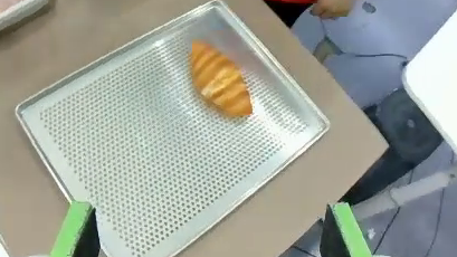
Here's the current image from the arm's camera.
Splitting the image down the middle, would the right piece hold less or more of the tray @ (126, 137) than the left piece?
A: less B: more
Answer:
A
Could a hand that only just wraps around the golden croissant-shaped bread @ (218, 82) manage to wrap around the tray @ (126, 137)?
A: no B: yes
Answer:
A
